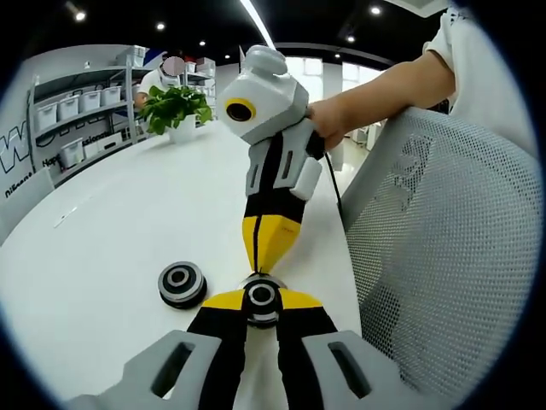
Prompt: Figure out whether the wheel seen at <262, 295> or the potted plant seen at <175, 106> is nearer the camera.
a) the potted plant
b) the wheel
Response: b) the wheel

